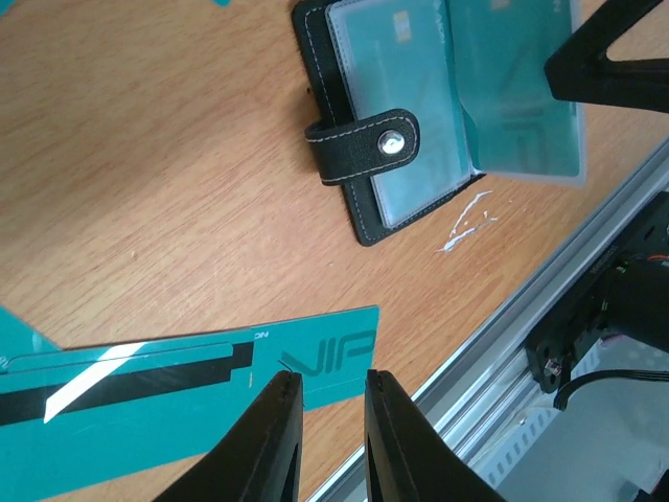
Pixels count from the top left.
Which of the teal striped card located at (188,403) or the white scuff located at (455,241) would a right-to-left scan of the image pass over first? the white scuff
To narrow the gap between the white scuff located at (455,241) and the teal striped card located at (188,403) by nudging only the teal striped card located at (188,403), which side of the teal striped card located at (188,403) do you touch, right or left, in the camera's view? left
